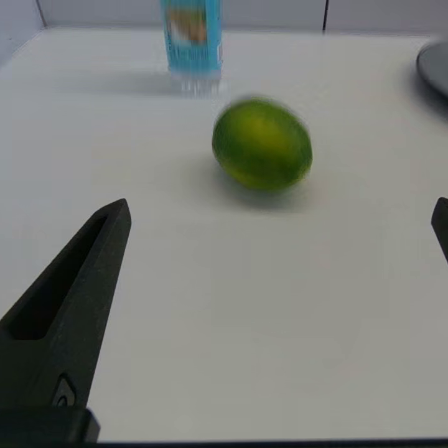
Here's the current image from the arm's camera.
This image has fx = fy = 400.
(1) Taking image rows numbered from the top, is the row of the green lime at pixel 260,135 minus the row of the bottle at pixel 185,61 positive or negative? Answer in JSON.
Solution: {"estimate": "positive"}
(2) Would the green lime at pixel 260,135 need a longer hook than the bottle at pixel 185,61 to pull it in to the camera? Answer in JSON.
Solution: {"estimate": "no"}
(3) Is it wrong to say that the bottle at pixel 185,61 sits right of the green lime at pixel 260,135 from the camera's point of view? Answer in JSON.
Solution: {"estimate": "yes"}
(4) Tap the bottle at pixel 185,61 on its right side, camera view. Does the bottle at pixel 185,61 end up farther or closer, relative to the green lime at pixel 260,135? Answer in JSON.
Solution: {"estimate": "farther"}
